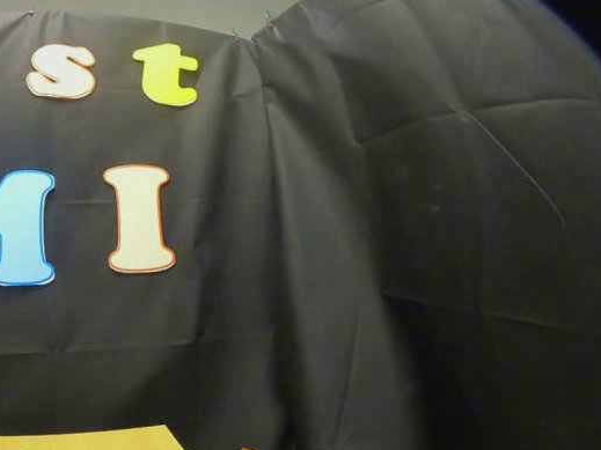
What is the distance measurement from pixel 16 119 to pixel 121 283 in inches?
21.06

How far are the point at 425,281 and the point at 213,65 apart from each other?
90.9 centimetres

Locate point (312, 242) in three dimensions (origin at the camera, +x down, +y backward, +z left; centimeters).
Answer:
(4.2, -84.1, -2.6)

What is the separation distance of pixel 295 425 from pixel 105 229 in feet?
2.118

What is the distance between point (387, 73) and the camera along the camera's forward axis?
814 mm

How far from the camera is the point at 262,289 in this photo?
85.3cm

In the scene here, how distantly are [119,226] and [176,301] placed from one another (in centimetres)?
23.5

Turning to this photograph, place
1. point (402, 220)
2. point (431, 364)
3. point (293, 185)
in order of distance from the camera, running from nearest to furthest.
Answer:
1. point (431, 364)
2. point (402, 220)
3. point (293, 185)

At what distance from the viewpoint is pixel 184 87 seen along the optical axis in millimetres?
996

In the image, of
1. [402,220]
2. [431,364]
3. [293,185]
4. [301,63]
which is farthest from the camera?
[301,63]

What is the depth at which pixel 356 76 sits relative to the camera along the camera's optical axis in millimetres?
885

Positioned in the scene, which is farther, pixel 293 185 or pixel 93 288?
pixel 293 185

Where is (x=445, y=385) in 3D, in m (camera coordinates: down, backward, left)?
(0.307, -0.629, -0.314)

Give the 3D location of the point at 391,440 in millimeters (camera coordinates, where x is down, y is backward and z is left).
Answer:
(464, -654, -243)

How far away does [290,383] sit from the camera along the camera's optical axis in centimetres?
73.4

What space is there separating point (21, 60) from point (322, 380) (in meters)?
1.169

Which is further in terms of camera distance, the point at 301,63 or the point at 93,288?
the point at 301,63

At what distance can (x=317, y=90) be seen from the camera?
976 millimetres

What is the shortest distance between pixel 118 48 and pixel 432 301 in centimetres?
108.7

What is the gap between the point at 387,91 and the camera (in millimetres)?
813

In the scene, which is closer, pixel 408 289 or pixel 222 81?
pixel 408 289

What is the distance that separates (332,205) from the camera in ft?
2.849

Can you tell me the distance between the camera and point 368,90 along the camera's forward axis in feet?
2.797
